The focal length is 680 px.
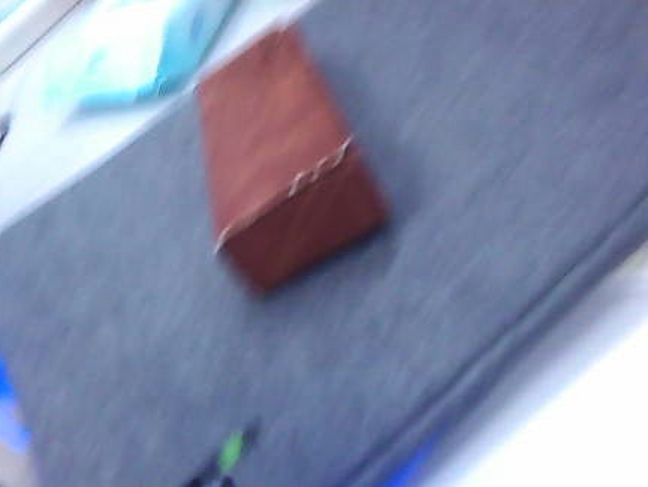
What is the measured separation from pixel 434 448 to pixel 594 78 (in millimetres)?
155

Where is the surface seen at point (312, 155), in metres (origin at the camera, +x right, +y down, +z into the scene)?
(-0.004, -0.033, 0.252)

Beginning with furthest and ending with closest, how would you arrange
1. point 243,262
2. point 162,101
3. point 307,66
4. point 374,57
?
point 162,101 > point 374,57 > point 307,66 > point 243,262

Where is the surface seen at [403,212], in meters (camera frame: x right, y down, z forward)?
(0.031, -0.012, 0.267)

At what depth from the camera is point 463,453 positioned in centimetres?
22.0

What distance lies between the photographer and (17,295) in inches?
13.12

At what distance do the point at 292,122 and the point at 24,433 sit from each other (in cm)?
16.4

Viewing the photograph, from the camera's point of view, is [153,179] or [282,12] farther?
[282,12]

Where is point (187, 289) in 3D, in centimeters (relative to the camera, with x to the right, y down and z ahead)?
(-5.8, 2.0, 28.8)

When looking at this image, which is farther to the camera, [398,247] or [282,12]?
[282,12]

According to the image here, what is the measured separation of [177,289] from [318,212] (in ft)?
0.260

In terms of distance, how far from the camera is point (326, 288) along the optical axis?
25.7 cm

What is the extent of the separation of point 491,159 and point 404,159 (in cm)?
3.7

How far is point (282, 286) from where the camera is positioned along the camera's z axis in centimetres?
26.7

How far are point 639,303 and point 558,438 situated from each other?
0.052 m

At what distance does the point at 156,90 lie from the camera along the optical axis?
471 mm

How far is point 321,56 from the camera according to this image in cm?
37.8

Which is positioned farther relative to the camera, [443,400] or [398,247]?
[398,247]

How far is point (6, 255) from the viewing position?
0.362 m

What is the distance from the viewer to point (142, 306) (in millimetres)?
292

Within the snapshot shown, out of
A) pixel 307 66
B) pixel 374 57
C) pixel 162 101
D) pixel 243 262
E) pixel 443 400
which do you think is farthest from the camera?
pixel 162 101

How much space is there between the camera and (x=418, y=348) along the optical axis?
22.4 cm

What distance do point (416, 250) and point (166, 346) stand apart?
0.106 meters
